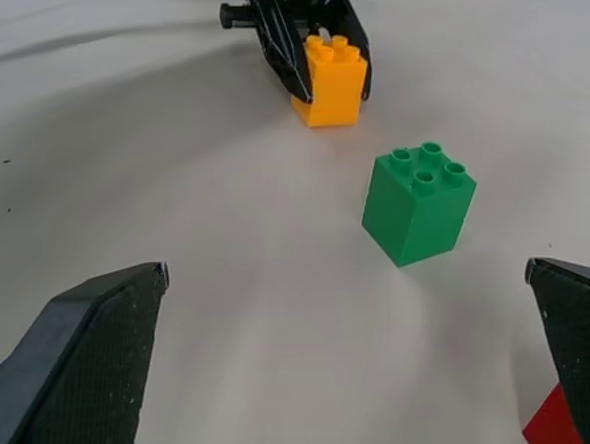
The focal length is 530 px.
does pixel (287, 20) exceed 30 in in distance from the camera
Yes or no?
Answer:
no
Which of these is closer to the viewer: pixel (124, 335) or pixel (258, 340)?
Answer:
pixel (124, 335)
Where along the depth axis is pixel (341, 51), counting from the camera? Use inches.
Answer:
11.4 in
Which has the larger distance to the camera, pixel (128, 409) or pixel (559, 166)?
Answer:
pixel (559, 166)
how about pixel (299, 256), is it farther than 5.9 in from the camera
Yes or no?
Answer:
yes
